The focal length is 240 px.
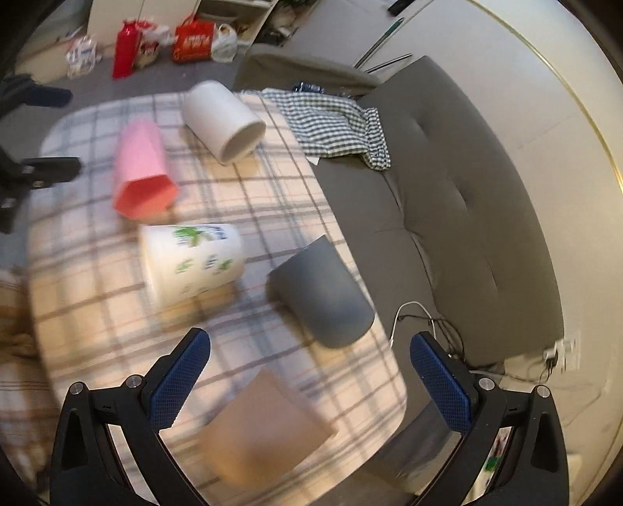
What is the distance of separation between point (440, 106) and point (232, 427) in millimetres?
970

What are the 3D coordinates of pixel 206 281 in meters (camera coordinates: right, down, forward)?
(-0.083, 0.016, 0.178)

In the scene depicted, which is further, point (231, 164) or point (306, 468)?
point (231, 164)

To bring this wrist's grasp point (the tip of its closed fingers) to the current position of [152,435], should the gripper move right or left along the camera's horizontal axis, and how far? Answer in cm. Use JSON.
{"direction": "left", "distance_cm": 4.3}

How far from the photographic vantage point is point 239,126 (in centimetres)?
21.6

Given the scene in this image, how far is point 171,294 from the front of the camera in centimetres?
15.6

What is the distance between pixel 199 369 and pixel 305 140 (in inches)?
26.67

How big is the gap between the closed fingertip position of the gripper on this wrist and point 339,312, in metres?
0.087

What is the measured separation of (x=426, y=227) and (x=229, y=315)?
729mm

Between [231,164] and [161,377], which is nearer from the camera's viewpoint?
[161,377]

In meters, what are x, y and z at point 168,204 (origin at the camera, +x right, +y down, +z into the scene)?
(-0.151, -0.061, 0.218)

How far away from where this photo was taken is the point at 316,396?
0.238m

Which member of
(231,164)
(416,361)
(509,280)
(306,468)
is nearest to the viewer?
(416,361)

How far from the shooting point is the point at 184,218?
0.224m

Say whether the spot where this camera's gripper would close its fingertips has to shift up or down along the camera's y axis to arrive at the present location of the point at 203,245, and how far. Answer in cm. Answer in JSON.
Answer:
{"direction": "up", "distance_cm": 4.9}

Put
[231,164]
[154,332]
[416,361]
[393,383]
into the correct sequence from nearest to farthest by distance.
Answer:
[416,361], [154,332], [231,164], [393,383]

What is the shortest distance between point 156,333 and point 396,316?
1.947 ft

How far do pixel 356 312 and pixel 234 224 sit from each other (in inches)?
6.26

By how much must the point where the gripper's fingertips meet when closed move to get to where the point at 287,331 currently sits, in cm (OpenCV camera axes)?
(-2.7, 3.7, 11.7)

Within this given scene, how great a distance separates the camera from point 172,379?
0.068m

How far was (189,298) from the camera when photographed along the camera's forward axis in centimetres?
20.5

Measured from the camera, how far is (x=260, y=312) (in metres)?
0.238

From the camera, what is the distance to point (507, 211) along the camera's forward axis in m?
0.543

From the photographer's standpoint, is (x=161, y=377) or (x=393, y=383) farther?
(x=393, y=383)

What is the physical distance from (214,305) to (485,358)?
86.3 cm

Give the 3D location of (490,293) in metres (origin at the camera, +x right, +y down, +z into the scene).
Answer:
(0.576, 0.102, 0.613)

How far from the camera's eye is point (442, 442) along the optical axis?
413 mm
